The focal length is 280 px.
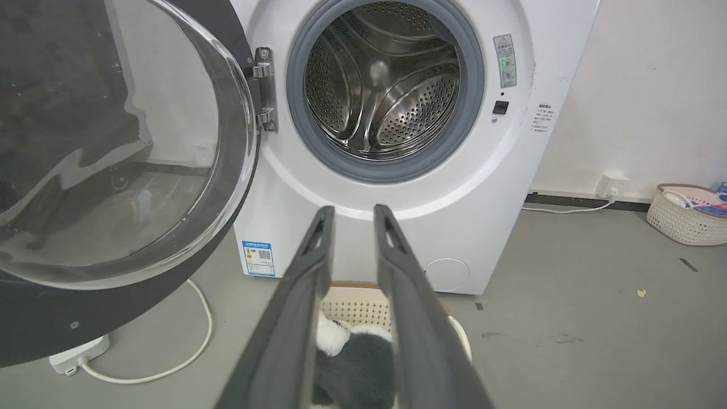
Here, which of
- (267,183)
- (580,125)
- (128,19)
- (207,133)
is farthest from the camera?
(580,125)

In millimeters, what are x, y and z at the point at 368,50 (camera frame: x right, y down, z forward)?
(23, -396, 744)

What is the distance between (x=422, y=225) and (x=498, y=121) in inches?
9.66

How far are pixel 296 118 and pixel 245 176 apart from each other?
19.0cm

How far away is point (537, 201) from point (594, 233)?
0.747ft

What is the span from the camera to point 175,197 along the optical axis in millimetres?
357

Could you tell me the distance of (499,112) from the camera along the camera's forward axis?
478mm

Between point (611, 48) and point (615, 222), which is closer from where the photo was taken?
point (611, 48)

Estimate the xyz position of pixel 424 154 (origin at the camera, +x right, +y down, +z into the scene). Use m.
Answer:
(0.124, -0.083, 0.538)

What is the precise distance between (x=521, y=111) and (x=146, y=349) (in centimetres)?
85.6

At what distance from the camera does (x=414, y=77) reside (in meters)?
0.744

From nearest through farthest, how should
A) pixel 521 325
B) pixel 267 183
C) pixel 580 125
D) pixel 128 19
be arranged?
1. pixel 128 19
2. pixel 267 183
3. pixel 521 325
4. pixel 580 125

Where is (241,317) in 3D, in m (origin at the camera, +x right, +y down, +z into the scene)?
(-0.270, 0.274, 0.628)

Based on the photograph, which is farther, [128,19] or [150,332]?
[150,332]

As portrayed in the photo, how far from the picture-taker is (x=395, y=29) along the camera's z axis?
0.664m

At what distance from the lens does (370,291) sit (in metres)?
0.545

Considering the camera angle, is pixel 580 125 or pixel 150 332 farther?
pixel 580 125

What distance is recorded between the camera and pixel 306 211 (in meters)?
0.583

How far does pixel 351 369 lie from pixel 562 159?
3.559 ft

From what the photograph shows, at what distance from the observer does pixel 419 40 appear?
67.4cm

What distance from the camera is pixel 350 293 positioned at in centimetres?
54.9

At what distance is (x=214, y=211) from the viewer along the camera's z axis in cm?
35.5

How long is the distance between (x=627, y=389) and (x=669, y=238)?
81.0cm
